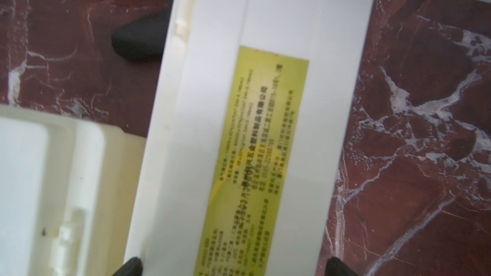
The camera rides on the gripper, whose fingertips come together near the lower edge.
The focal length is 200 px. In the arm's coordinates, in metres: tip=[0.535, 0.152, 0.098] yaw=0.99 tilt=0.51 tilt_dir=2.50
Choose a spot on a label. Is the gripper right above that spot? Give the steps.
Label: pixel (269, 75)
Where the gripper would land: (234, 267)
Offset right in the image ≈ 0.014 m
Offset up in the image ≈ 0.082 m
Image right, in the arm's axes = (cos(yaw), sin(yaw)) = (cos(0.99), sin(0.99)) = (0.549, 0.836)
Image up, in the arm's axes = (-sin(yaw), cos(yaw)) = (-0.836, 0.549)
Move = offset right · image right + offset up · image up = 0.014 · (0.549, 0.836) + 0.082 · (-0.836, 0.549) = (-0.061, 0.057) m
Target = tip + move = (0.535, 0.152) + (-0.061, 0.057) = (0.474, 0.209) m
Distance to move = √((-0.061)² + 0.057²) = 0.083 m
Lined up (within 0.02 m)? 0.083 ≥ 0.02, so no
